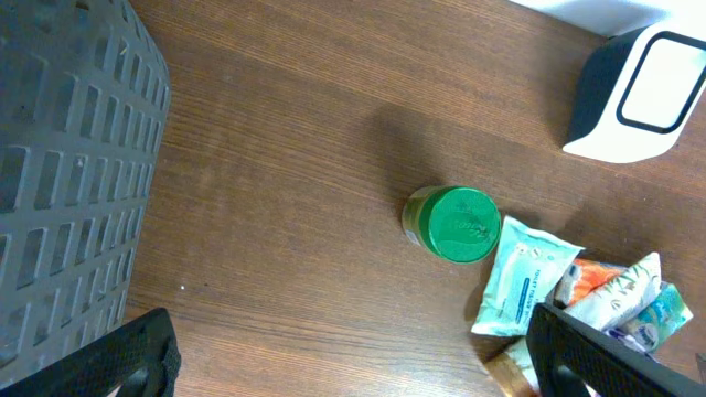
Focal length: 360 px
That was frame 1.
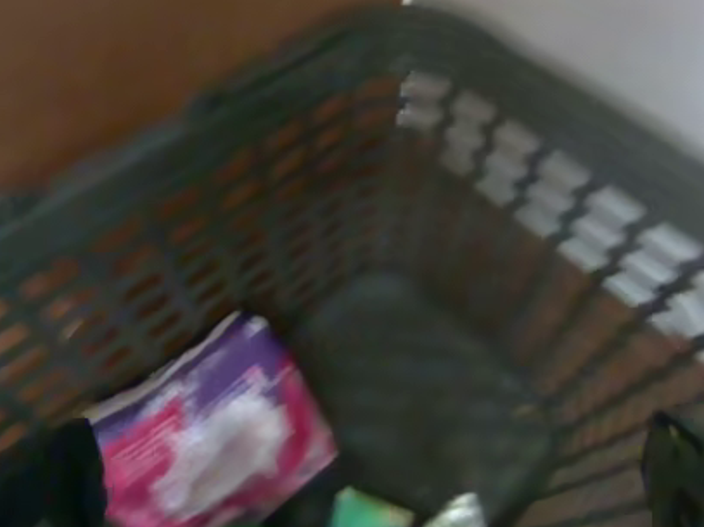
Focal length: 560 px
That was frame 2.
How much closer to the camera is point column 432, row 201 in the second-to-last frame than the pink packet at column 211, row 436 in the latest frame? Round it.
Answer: 5 cm.
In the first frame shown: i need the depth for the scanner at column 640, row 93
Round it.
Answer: Around 34 cm.
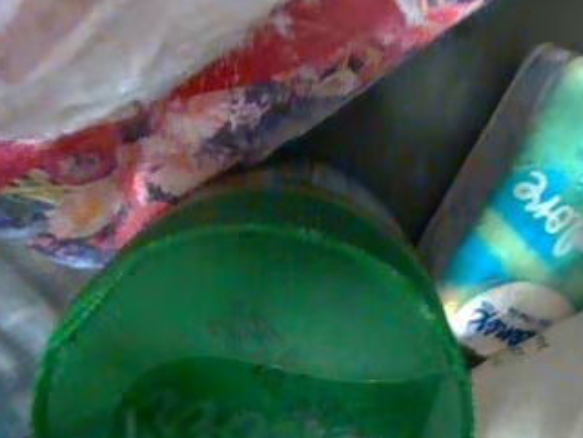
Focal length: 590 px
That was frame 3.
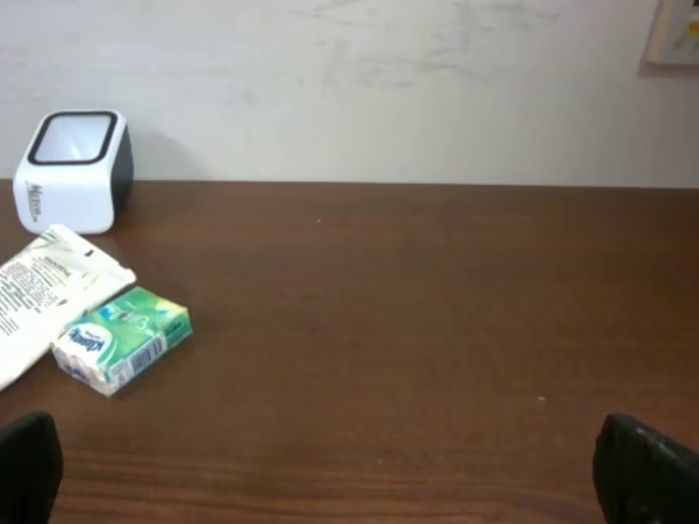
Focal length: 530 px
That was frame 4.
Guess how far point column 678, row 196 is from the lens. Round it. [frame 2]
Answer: Around 28 cm.
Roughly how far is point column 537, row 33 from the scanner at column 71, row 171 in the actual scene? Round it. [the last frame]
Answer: Around 48 cm.
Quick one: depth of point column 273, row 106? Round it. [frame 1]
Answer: Around 36 cm.
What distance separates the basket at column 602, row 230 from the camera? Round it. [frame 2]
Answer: Around 32 cm.
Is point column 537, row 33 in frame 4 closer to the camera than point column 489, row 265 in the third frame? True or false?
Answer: False.
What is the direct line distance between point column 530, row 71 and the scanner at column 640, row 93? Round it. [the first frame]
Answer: Around 11 cm.
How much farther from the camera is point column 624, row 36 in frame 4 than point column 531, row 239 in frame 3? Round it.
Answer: 42 cm.
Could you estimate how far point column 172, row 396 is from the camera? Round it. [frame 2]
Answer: Around 35 cm.
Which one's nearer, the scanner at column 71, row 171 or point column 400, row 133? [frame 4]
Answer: The scanner at column 71, row 171.
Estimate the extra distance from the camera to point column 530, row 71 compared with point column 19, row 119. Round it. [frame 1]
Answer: Around 26 cm.
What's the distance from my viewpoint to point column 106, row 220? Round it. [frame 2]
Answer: Around 28 cm.
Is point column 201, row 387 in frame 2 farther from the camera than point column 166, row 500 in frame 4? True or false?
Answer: True.
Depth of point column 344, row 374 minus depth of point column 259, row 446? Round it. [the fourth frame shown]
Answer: Around 5 cm.
